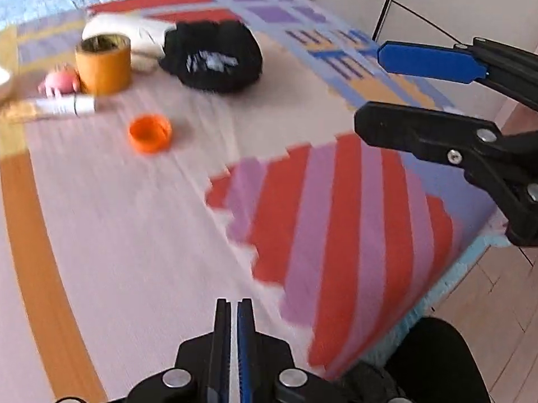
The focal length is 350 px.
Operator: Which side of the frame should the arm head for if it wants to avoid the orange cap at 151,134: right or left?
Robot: Right.
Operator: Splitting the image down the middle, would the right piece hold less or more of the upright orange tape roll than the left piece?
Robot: Less.
